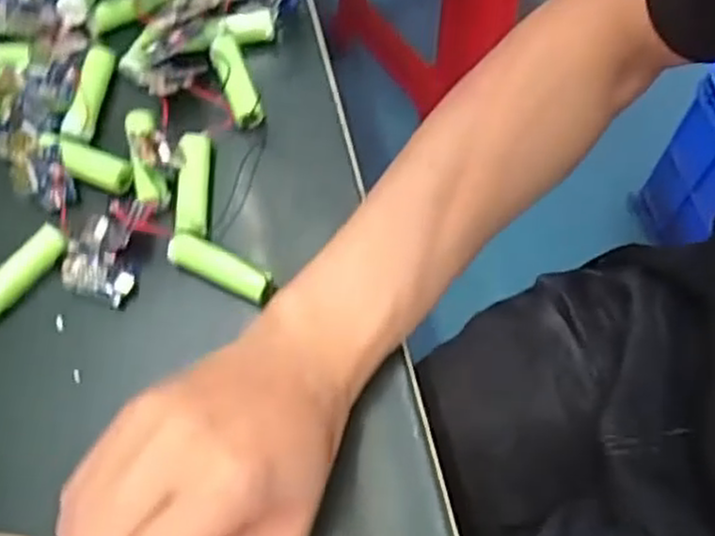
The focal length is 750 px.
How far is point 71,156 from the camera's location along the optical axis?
0.36 metres

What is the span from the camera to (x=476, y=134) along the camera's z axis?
1.076 feet

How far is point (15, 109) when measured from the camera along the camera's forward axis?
1.233 feet

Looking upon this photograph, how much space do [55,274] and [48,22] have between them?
13.5 cm

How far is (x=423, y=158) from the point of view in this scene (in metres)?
0.34

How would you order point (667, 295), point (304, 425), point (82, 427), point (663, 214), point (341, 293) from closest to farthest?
1. point (304, 425)
2. point (341, 293)
3. point (82, 427)
4. point (667, 295)
5. point (663, 214)

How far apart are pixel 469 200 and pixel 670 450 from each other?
23.3 centimetres

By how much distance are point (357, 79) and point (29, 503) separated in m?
1.02

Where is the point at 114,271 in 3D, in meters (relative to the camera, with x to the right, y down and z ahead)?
(-0.112, 0.002, 0.352)

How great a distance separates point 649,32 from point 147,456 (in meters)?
0.28

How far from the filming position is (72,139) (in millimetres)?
371

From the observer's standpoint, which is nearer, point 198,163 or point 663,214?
point 198,163

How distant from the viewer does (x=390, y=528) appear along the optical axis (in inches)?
12.35

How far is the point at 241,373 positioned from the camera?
27.2cm

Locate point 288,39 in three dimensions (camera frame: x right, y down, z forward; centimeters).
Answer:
(-3.7, -12.4, 40.7)

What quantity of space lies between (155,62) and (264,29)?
0.06m

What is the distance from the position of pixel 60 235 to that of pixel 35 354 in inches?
2.17

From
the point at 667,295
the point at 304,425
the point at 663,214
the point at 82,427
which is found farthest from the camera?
the point at 663,214

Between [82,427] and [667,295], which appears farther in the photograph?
[667,295]

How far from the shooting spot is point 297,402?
0.27 meters

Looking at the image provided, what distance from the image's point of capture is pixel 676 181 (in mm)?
1050

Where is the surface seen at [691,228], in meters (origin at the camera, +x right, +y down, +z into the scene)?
(0.480, -0.057, 1.054)
